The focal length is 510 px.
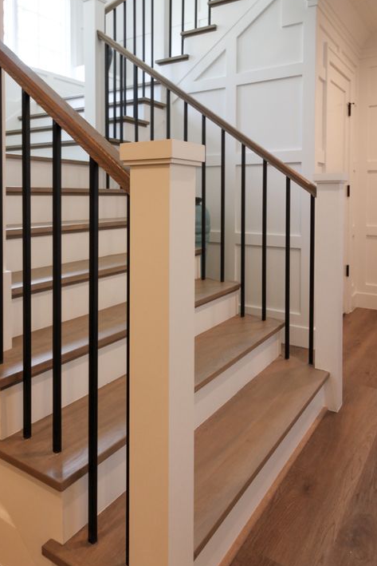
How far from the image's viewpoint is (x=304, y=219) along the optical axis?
129 inches

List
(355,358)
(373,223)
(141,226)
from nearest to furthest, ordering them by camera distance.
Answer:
(141,226), (355,358), (373,223)

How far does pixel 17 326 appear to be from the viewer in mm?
1635

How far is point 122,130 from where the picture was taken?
133 inches

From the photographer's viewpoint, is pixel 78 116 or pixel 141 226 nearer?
pixel 141 226

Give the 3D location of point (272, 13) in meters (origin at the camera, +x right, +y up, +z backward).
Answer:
(0.52, 1.68, -3.34)

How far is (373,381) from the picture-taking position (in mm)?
2854

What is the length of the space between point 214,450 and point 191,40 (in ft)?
9.83

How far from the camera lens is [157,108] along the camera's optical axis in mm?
3839

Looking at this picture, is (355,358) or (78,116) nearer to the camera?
(78,116)

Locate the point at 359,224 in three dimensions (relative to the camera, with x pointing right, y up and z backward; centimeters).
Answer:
(152, 51, -471)

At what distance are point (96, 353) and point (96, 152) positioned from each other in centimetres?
45

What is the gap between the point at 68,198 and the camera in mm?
2466

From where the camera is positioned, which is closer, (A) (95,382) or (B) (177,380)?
(B) (177,380)

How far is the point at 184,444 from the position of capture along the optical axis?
3.27 feet

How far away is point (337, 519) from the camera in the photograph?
164cm

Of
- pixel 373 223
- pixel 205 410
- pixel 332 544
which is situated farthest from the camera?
pixel 373 223

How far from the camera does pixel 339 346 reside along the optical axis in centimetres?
247

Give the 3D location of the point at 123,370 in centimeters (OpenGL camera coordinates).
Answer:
(-24, -32, -180)

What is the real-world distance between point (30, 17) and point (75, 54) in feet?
1.98

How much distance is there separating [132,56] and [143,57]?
70cm

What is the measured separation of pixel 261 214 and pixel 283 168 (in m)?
0.93

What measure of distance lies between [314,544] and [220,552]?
0.31m
